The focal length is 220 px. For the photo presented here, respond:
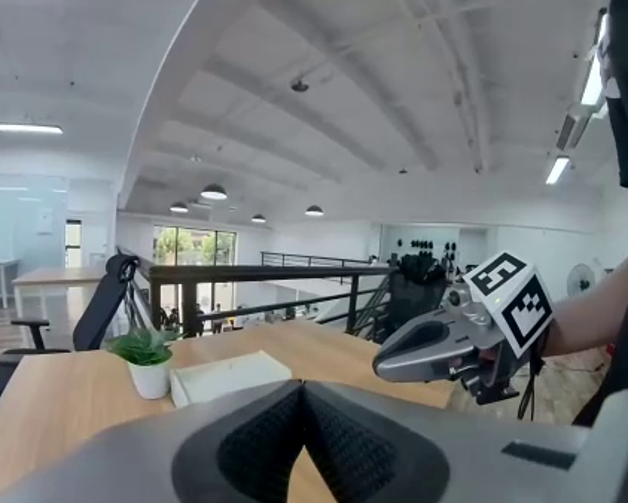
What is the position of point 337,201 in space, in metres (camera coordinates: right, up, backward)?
(0.676, 1.466, -6.540)

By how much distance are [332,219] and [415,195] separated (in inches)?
93.54

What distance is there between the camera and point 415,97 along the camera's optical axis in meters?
3.026

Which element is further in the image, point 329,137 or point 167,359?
point 329,137

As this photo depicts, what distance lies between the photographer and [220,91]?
302.3cm

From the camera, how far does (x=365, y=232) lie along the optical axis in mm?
6321

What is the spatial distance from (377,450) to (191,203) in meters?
7.084

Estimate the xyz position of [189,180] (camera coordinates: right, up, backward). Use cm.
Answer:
(-355.2, 210.4, -588.7)

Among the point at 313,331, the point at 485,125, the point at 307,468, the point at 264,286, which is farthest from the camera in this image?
the point at 264,286

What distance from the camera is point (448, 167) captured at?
517.5 cm

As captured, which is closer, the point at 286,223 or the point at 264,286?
the point at 264,286

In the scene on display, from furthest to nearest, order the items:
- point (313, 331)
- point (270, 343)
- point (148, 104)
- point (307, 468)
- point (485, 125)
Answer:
point (485, 125)
point (148, 104)
point (313, 331)
point (270, 343)
point (307, 468)

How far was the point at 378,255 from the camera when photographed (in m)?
6.258

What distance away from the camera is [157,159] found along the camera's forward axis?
181.73 inches

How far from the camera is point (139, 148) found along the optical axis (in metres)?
2.003

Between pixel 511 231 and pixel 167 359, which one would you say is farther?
pixel 511 231

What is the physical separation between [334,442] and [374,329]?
198.9 centimetres

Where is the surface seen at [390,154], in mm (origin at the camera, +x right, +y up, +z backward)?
(1785, 2291, -4974)

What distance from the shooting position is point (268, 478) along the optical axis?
0.065m

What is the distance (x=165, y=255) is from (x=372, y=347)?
6.376m

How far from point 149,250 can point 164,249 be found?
426 millimetres

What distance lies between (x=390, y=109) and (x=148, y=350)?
168.96 inches

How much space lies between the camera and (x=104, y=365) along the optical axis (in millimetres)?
457
